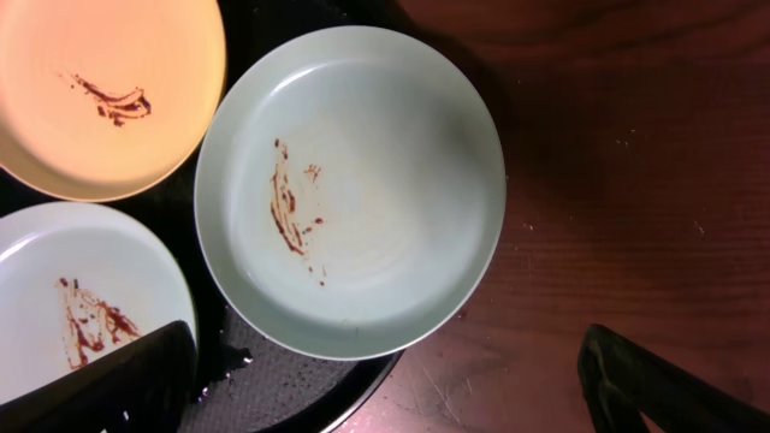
Query: Operator check: the yellow plate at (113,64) left or right of TCP?
Result: left
Query: How much distance separates the camera from the yellow plate, in centimeters?
Result: 25 cm
Query: As the gripper's camera sees it, which way, up or down, to aim at the yellow plate?
Result: up
